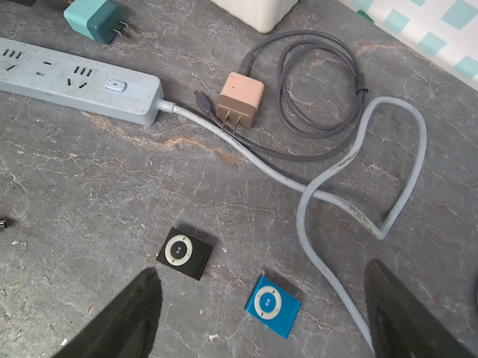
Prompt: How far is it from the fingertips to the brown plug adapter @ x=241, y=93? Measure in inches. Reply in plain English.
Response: Distance from the fingertips to the brown plug adapter @ x=241, y=93: 7.6 inches.

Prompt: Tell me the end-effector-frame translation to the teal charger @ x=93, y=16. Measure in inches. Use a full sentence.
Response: It's 7.1 inches left, 3.3 inches up and 9.3 inches forward in the gripper's frame.

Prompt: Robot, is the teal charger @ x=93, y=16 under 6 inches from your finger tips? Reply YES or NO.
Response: NO

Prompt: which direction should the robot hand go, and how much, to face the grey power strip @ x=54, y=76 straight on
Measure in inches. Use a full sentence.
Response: To face the grey power strip @ x=54, y=76 head-on, the hand should translate 7.8 inches left and 1.5 inches up.

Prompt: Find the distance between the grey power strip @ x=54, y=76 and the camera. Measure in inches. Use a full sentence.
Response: From the viewpoint of this photo, the grey power strip @ x=54, y=76 is 9.4 inches away.

